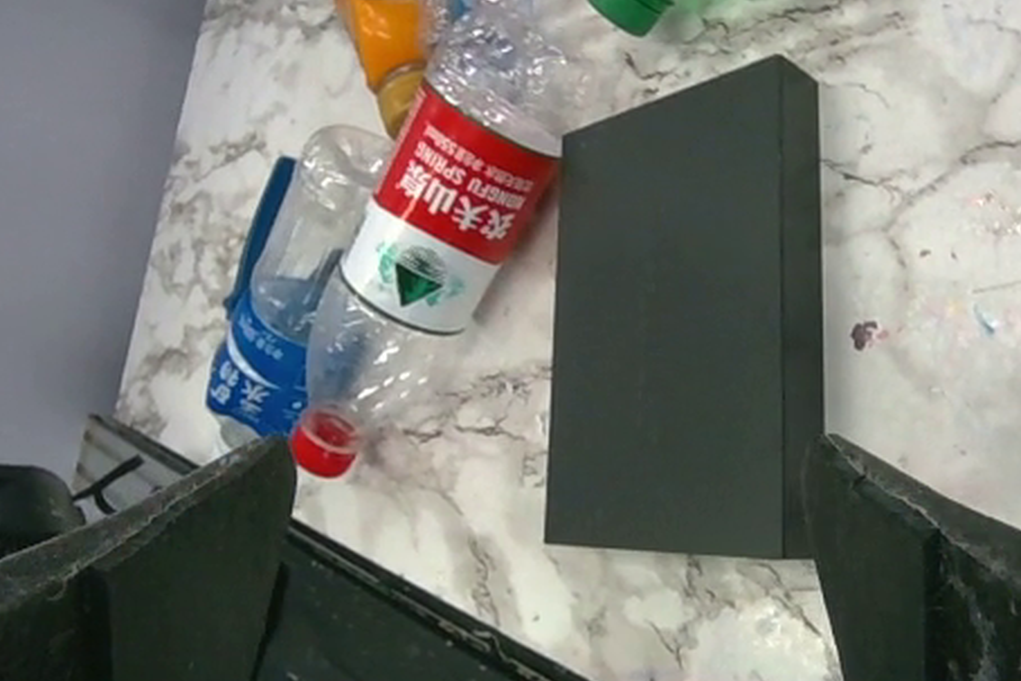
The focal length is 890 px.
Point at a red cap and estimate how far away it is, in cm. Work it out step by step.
Location: (324, 439)
Edges: (293, 429), (354, 459)
Span in the image = √((354 - 293)² + (459 - 429)²) = 68 px
Physical span ≈ 3.1 cm
Distance = focal length · physical span / span in the image = 890 · 3.1 / 68 = 40.6 cm
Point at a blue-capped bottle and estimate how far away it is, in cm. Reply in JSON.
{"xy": [313, 201], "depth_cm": 40.5}
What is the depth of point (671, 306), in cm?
29.6
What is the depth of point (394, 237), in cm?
35.7
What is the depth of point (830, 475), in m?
0.131
